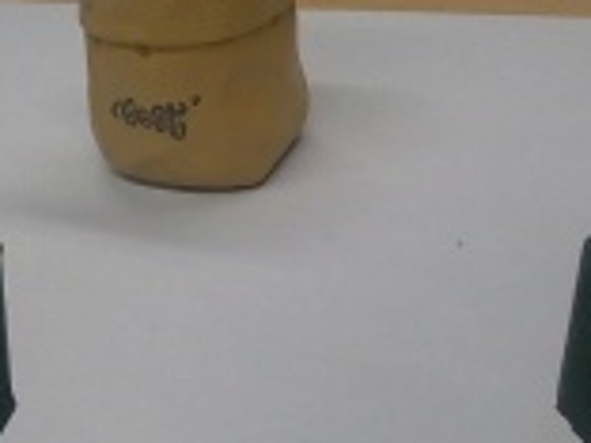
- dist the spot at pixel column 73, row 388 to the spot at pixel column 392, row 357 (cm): 8.9
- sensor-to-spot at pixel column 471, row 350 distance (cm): 22.5
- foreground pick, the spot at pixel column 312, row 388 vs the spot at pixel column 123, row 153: spot at pixel column 312, row 388
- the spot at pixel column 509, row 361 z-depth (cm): 22.0
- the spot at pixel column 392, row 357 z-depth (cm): 22.5
